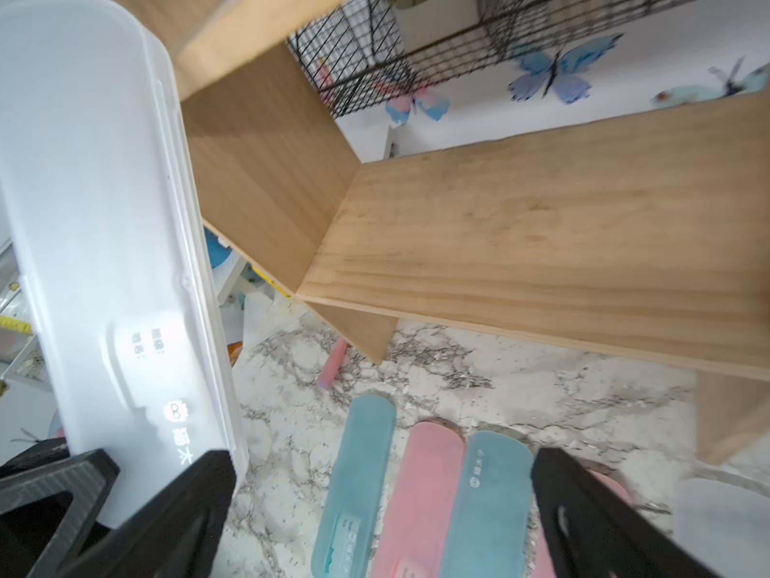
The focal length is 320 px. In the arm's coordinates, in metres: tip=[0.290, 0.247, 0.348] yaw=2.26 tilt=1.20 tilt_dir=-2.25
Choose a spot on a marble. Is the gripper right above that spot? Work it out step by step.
Marble: at (609, 408)
Spot straight below the gripper: (538, 546)
Gap right in the picture ≈ 0.107 m
Gap up in the picture ≈ 0.113 m
Picture right, in the arm's axes = (cos(yaw), sin(yaw)) = (cos(2.26), sin(2.26)) = (-0.636, 0.772)
Picture up, in the arm's axes = (-sin(yaw), cos(yaw)) = (-0.772, -0.636)
Move = gap right · picture right + gap up · picture up = 0.107 · (-0.636, 0.772) + 0.113 · (-0.772, -0.636) = (-0.155, 0.011) m
Goal = tip + move = (0.290, 0.247) + (-0.155, 0.011) = (0.135, 0.258) m
Length of the move = √((-0.155)² + 0.011²) = 0.155 m
Lined up (within 0.02 m)? 0.155 ≥ 0.02, so no
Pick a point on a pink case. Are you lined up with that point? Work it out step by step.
Pink case: at (417, 516)
Spot straight below the gripper: (538, 546)
Gap right in the picture ≈ -0.130 m
Gap up in the picture ≈ 0.029 m
Picture right, in the arm's axes = (cos(yaw), sin(yaw)) = (cos(2.26), sin(2.26)) = (-0.636, 0.772)
Picture up, in the arm's axes = (-sin(yaw), cos(yaw)) = (-0.772, -0.636)
Move = gap right · picture right + gap up · picture up = -0.130 · (-0.636, 0.772) + 0.029 · (-0.772, -0.636) = (0.060, -0.119) m
Goal = tip + move = (0.290, 0.247) + (0.060, -0.119) = (0.350, 0.128) m
Length of the move = √(0.060² + (-0.119)²) = 0.133 m
Lined up (within 0.02 m)? 0.133 ≥ 0.02, so no
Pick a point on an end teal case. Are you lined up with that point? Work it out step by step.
End teal case: at (356, 480)
Spot straight below the gripper: (538, 546)
Gap right in the picture ≈ -0.217 m
Gap up in the picture ≈ 0.072 m
Picture right, in the arm's axes = (cos(yaw), sin(yaw)) = (cos(2.26), sin(2.26)) = (-0.636, 0.772)
Picture up, in the arm's axes = (-sin(yaw), cos(yaw)) = (-0.772, -0.636)
Move = gap right · picture right + gap up · picture up = -0.217 · (-0.636, 0.772) + 0.072 · (-0.772, -0.636) = (0.082, -0.213) m
Goal = tip + move = (0.290, 0.247) + (0.082, -0.213) = (0.372, 0.034) m
Length of the move = √(0.082² + (-0.213)²) = 0.228 m
Lined up (within 0.02 m)? 0.228 ≥ 0.02, so no
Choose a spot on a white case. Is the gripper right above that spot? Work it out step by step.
White case: at (70, 71)
Spot straight below the gripper: (538, 546)
Gap right in the picture ≈ -0.088 m
Gap up in the picture ≈ 0.124 m
Picture right, in the arm's axes = (cos(yaw), sin(yaw)) = (cos(2.26), sin(2.26)) = (-0.636, 0.772)
Picture up, in the arm's axes = (-sin(yaw), cos(yaw)) = (-0.772, -0.636)
Move = gap right · picture right + gap up · picture up = -0.088 · (-0.636, 0.772) + 0.124 · (-0.772, -0.636) = (-0.040, -0.147) m
Goal = tip + move = (0.290, 0.247) + (-0.040, -0.147) = (0.250, 0.100) m
Length of the move = √((-0.040)² + (-0.147)²) = 0.152 m
Lined up (within 0.02 m)? 0.152 ≥ 0.02, so no
